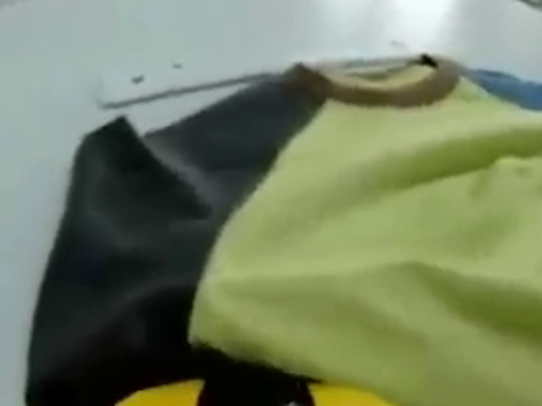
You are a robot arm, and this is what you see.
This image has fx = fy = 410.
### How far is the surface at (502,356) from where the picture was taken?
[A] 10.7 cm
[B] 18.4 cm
A

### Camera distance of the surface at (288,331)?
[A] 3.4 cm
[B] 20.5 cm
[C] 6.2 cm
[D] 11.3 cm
D

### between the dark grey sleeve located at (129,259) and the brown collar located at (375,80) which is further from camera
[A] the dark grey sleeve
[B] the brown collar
B

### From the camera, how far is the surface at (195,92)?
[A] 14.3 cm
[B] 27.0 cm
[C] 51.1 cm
B

